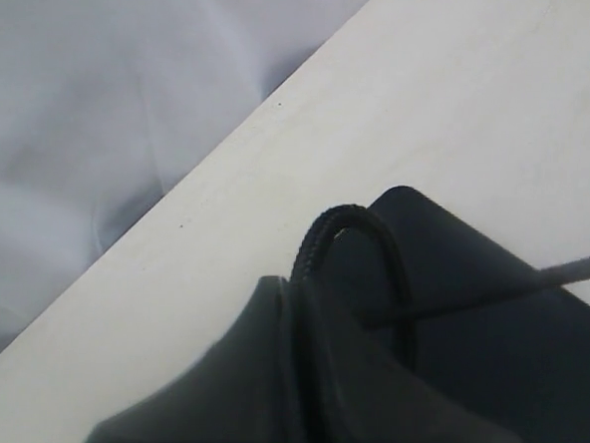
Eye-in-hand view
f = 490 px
How far off is the surface at column 353, row 271 from the surface at column 116, row 6? Answer in a sentence.
=> The actual distance between the surface at column 116, row 6 and the surface at column 353, row 271 is close to 25 cm.
How far off is the surface at column 155, row 372 from the surface at column 577, row 163? Answer in a sentence.
=> The actual distance between the surface at column 577, row 163 and the surface at column 155, row 372 is close to 30 cm.
How far off is the surface at column 9, row 176 from the surface at column 397, row 155? Answer in a sentence.
=> The actual distance between the surface at column 397, row 155 and the surface at column 9, row 176 is close to 28 cm.
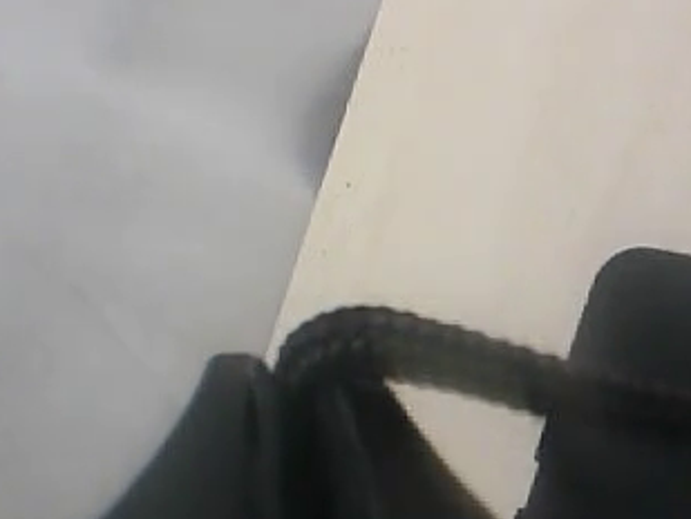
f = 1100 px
How far off is the surface at column 519, row 450 from the surface at column 318, row 162? Answer in a sentence.
=> The actual distance between the surface at column 318, row 162 and the surface at column 519, row 450 is close to 19 cm.
How far off is the surface at column 385, row 177 from the surface at column 571, row 256? Answer in a sentence.
=> The actual distance between the surface at column 571, row 256 and the surface at column 385, row 177 is close to 11 cm.
How far off is the surface at column 43, row 325 from the surface at column 607, row 193? Answer in a sentence.
=> The actual distance between the surface at column 607, row 193 and the surface at column 43, row 325 is close to 22 cm.
